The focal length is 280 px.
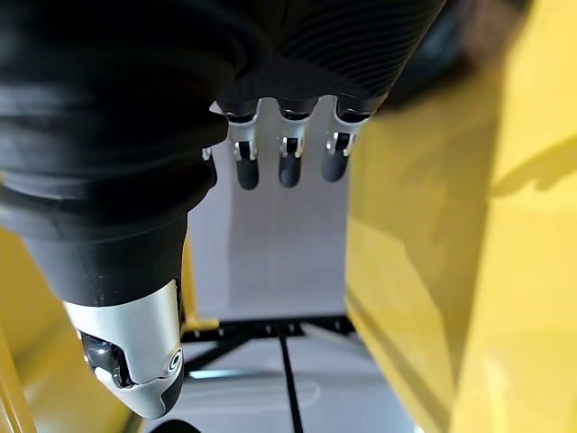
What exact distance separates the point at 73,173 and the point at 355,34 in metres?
0.068

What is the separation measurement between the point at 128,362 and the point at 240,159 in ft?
0.444

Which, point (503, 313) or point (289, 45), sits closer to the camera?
point (289, 45)

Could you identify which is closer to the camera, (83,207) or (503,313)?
(83,207)

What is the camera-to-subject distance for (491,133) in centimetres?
19.1

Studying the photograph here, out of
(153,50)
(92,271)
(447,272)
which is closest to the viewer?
(153,50)

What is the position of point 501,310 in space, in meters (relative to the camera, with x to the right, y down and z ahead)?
(0.152, 0.054, 0.191)

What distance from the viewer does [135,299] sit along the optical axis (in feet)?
0.242

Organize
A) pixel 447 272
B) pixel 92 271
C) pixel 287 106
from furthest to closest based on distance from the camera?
pixel 447 272, pixel 287 106, pixel 92 271

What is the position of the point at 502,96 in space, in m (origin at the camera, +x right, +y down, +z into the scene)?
(0.145, -0.085, 0.181)

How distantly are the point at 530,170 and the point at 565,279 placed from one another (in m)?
0.063

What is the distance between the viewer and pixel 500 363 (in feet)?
0.633

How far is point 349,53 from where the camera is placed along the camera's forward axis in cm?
7.4

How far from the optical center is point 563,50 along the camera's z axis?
0.468ft

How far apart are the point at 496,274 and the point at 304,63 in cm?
19.9

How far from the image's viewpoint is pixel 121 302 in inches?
2.88

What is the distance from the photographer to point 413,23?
68 mm

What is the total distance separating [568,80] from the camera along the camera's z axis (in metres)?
0.143

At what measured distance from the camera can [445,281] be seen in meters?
0.240

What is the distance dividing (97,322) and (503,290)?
22.8cm

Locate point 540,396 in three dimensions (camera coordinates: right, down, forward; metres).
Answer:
(0.157, 0.098, 0.166)

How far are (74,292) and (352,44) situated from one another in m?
0.091

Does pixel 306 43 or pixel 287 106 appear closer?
pixel 306 43
